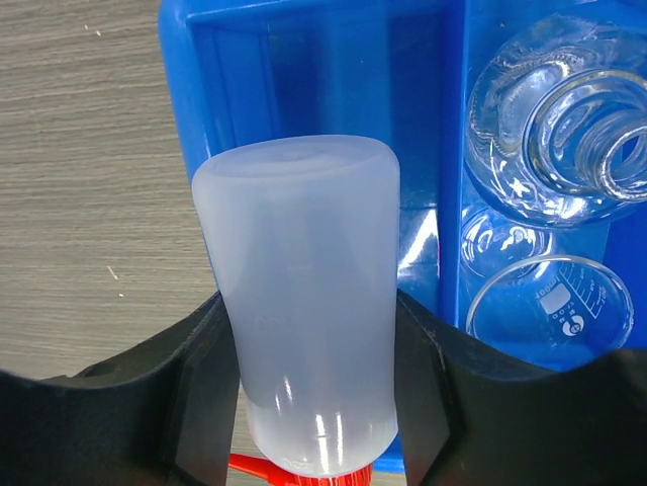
Compare the depth of the bottle seen at (301, 293) and the spot at (55, 71); which is closer to the camera? -> The bottle seen at (301, 293)
Does the spot at (554, 169) or the spot at (295, 323) sit farther from the camera? -> The spot at (554, 169)
Is the camera more than 3.7 inches away from the spot at (558, 123)? Return a boolean. -> True
Who's farther from the camera here, the spot at (577, 234) or the spot at (472, 361)? -> The spot at (577, 234)
Between the bottle seen at (301, 293) and the spot at (295, 323), what's the distance in inches? -> Approx. 0.4 inches
Work out how far the spot at (525, 136) is from the camera's viewpoint. Report lengths in inches. -> Approx. 5.2 inches
